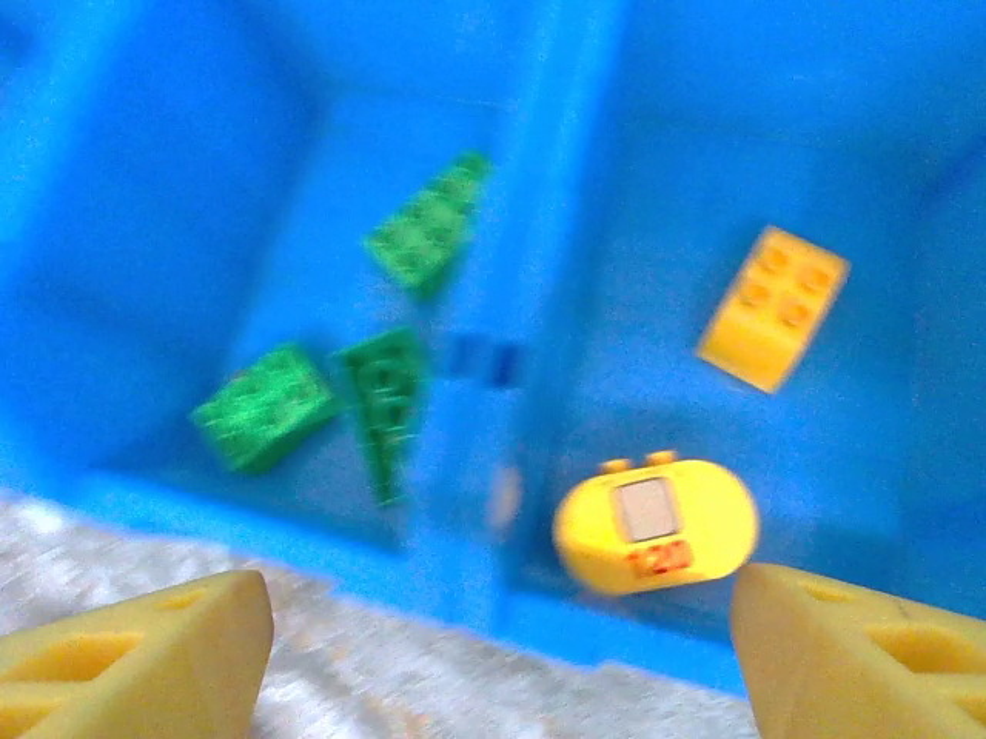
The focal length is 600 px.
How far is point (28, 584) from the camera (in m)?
0.26
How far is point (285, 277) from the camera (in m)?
0.28
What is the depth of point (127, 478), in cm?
20.7
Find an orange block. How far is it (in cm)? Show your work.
Pixel: (771, 308)
Endpoints: (735, 375), (810, 243)
Size in the image = sqrt((810 - 735)^2 + (375 - 243)^2) = 152 px
True size: about 5.7 cm
Depth = focal length * true size / size in the image = 600 * 5.7 / 152 = 22.5 cm
